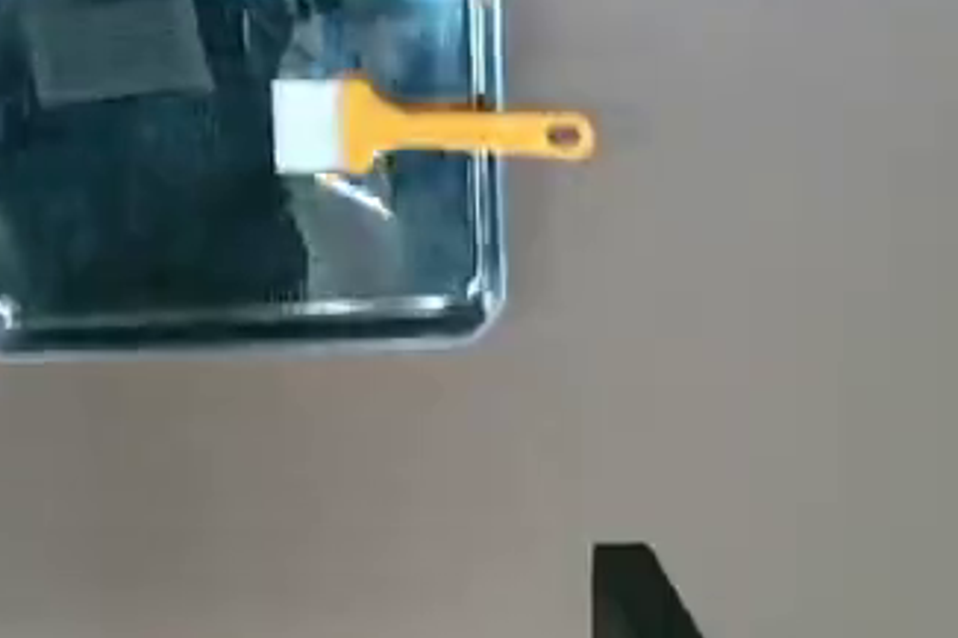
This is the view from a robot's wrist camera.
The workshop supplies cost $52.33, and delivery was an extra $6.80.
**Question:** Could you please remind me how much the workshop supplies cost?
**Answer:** The workshop supplies cost $52.33.

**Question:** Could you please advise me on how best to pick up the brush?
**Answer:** Grip it gently by its handle and avoid squeezing the bristles.

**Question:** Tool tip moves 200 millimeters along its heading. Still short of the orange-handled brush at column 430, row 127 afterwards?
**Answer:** Yes

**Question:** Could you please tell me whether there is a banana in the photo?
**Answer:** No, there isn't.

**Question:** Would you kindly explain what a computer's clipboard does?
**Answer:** It temporarily holds copied or cut content so that it can be pasted elsewhere.

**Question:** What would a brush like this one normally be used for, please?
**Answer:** Spreading or brushing on liquids

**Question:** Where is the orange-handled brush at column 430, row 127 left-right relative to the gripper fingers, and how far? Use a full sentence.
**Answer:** Taken left-right from the claw, the orange-handled brush at column 430, row 127 is located 53 millimeters right.

